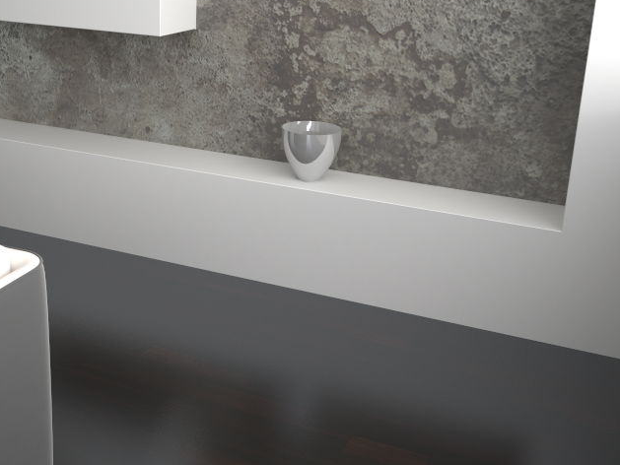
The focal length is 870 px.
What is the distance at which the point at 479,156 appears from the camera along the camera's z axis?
10.2 ft

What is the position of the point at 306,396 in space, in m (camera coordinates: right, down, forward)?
(-0.01, 0.46, 2.51)

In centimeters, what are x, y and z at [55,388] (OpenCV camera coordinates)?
(-72, 44, 245)

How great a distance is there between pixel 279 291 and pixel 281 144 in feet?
1.90

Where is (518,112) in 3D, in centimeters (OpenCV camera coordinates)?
(71, -41, 300)

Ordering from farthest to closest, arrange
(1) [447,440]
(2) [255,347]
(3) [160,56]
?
(3) [160,56] > (2) [255,347] > (1) [447,440]

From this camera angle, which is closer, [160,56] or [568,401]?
[568,401]

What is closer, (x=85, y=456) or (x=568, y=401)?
(x=85, y=456)

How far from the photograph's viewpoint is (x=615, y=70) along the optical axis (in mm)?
2589

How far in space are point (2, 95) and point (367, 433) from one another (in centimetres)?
235

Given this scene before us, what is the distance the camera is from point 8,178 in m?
3.52

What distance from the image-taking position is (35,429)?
1.68 metres

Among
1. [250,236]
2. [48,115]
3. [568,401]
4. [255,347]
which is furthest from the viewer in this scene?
[48,115]

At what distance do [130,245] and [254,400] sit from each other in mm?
1160

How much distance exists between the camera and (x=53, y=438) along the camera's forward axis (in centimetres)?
222

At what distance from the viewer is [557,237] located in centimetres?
280

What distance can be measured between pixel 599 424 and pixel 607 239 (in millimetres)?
580

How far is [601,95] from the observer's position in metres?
2.62

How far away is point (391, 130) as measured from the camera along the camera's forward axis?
3.17 m

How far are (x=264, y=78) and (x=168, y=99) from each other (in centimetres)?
44

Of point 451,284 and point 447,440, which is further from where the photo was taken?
point 451,284

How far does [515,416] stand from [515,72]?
1154 mm

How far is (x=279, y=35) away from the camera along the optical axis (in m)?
3.21
